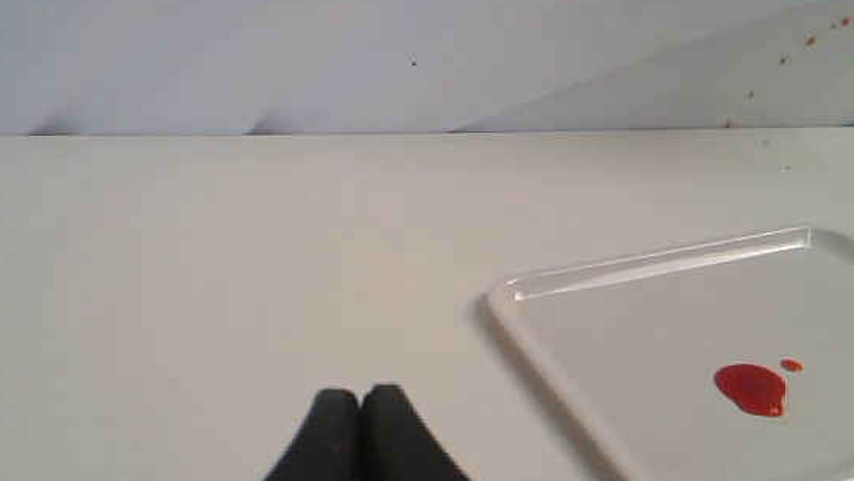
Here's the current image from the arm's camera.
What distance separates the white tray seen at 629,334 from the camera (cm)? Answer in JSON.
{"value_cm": 42.1}
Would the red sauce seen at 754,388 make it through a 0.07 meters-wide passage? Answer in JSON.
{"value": true}
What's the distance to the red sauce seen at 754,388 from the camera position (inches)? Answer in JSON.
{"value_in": 15.1}
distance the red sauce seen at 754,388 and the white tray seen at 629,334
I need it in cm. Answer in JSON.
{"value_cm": 6.5}
